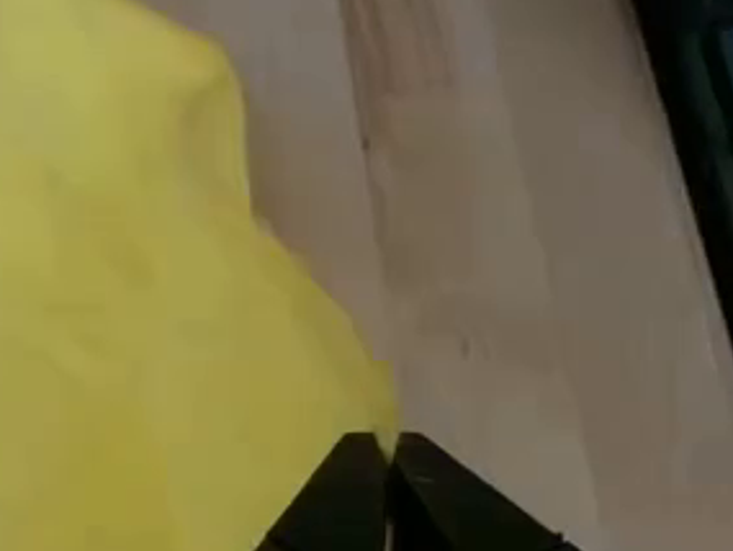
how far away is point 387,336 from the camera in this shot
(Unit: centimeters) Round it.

23 cm

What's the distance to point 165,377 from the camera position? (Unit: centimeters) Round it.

22 cm

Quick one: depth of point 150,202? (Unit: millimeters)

243 mm

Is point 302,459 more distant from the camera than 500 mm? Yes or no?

No

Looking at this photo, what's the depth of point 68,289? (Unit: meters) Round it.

0.23 m

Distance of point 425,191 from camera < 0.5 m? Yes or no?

Yes

